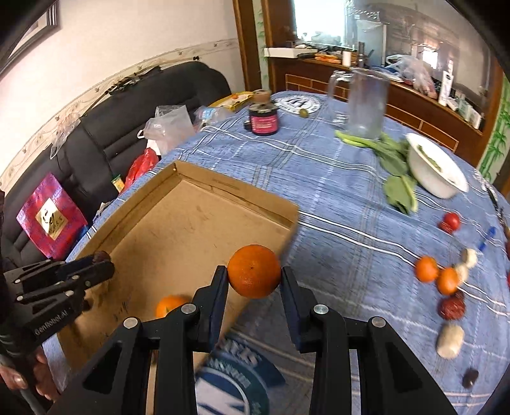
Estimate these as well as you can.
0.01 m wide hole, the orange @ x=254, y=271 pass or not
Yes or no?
no
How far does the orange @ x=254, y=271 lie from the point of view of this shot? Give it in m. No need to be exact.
0.11
